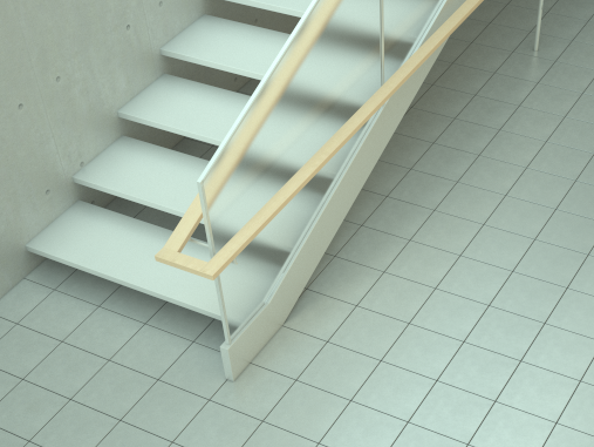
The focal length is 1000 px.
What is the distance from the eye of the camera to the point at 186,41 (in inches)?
262

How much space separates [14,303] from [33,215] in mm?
513

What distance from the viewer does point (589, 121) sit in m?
6.84

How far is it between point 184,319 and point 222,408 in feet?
2.40

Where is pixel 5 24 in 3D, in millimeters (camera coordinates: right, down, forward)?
(-1455, -946, 5482)

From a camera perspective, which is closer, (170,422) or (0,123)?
(170,422)

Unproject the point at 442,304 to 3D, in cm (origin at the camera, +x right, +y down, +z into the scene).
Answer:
(79, 44, 549)

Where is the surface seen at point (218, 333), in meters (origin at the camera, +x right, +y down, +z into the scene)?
(-0.43, 0.59, 5.43)

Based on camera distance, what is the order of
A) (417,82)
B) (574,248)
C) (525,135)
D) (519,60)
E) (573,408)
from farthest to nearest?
(519,60), (525,135), (417,82), (574,248), (573,408)

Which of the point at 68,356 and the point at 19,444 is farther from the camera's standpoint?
the point at 68,356

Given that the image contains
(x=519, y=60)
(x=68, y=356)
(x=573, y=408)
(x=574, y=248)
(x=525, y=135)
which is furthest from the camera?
(x=519, y=60)

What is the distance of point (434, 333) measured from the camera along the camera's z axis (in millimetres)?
5306

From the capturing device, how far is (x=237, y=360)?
16.7 ft

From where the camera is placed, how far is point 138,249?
5797 millimetres

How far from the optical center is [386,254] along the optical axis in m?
5.88

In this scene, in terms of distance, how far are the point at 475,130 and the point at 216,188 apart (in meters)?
2.74

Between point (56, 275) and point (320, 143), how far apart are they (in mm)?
1763

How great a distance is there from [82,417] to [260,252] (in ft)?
4.00

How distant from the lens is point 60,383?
5.21 meters

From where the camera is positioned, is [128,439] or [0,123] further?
[0,123]

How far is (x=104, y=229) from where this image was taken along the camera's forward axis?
19.6 feet

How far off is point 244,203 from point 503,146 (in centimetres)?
244

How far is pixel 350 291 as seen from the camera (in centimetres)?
564
